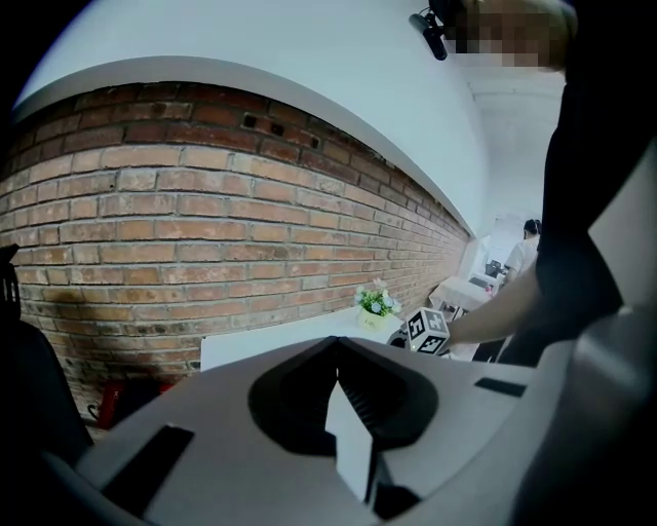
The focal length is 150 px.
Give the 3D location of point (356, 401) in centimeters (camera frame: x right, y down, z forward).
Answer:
(1.7, 9.1, 8.0)

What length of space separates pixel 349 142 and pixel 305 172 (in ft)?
0.693

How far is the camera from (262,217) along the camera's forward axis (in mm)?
401

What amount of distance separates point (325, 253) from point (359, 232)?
7.04 inches

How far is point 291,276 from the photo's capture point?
51.4cm

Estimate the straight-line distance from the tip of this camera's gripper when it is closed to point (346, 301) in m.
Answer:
0.634

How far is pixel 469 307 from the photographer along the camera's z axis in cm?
120.9

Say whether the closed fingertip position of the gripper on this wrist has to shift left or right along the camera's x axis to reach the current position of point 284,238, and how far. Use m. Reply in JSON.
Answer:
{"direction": "left", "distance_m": 0.150}

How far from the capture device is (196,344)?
0.375 m

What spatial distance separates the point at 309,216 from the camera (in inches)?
18.97

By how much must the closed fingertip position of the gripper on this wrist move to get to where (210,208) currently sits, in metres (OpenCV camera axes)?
(-0.308, -0.187, 0.208)

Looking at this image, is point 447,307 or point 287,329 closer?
point 287,329

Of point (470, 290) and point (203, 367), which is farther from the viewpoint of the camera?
point (470, 290)

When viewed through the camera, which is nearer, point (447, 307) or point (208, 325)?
point (208, 325)

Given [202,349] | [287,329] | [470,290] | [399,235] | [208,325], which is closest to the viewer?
[202,349]

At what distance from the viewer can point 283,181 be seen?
401 mm

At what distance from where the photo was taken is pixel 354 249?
25.35 inches

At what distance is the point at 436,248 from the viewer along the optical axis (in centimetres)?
124.0

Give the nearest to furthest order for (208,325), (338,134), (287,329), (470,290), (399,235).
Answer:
(208,325)
(338,134)
(287,329)
(399,235)
(470,290)

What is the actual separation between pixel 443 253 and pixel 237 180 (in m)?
1.819

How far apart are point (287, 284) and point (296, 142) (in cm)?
44.7

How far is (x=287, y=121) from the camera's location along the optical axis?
339 millimetres

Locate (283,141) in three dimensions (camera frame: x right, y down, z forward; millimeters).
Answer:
(-132, -336, 358)

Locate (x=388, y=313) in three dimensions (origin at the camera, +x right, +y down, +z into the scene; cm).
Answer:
(22.6, 20.7, 57.4)

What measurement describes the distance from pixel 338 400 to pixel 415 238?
37.72 inches

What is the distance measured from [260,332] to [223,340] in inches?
4.98

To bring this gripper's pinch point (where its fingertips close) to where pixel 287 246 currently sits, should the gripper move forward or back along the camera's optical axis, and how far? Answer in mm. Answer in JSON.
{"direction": "forward", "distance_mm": 363}
